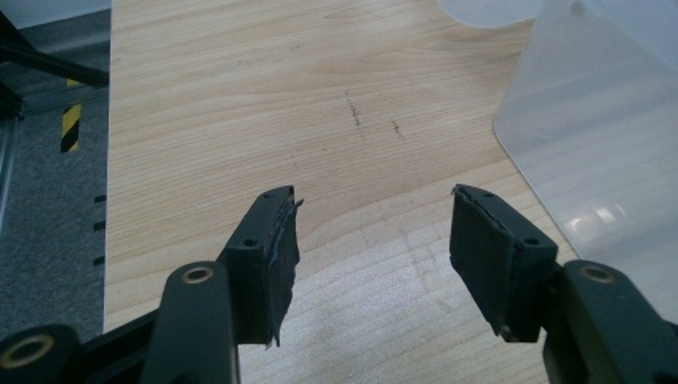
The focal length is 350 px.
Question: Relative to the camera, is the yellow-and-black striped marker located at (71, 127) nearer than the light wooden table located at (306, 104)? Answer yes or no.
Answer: No.

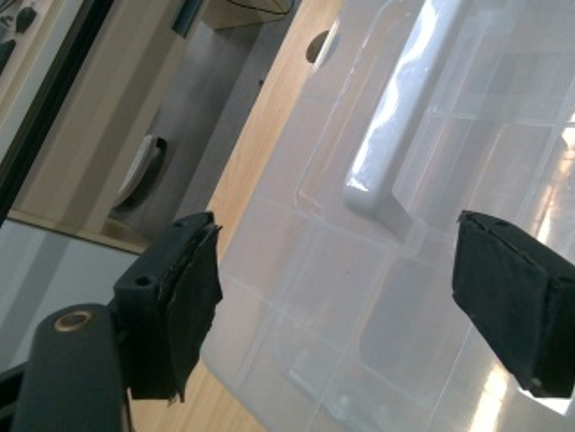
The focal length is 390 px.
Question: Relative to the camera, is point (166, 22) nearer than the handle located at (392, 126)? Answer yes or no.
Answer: No.

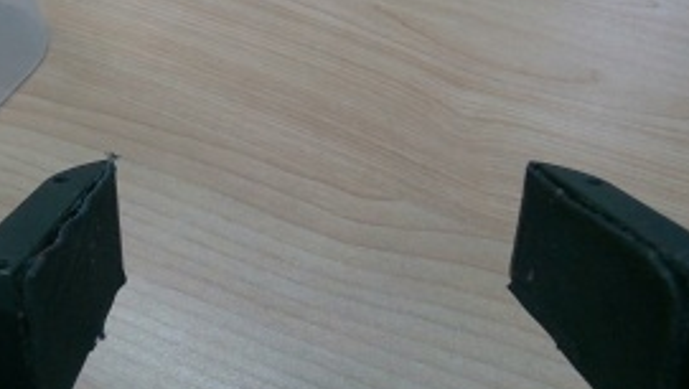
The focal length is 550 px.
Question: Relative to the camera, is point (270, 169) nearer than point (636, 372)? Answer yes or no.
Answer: No.

